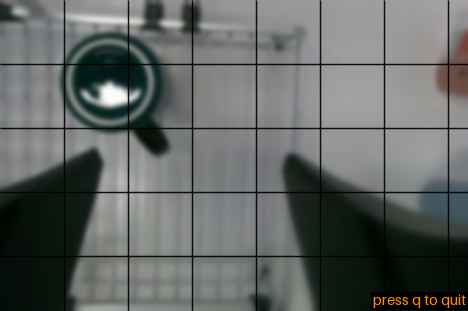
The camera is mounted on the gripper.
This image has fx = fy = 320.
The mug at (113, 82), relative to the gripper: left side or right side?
Left.
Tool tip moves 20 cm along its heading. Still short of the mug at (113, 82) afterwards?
No.
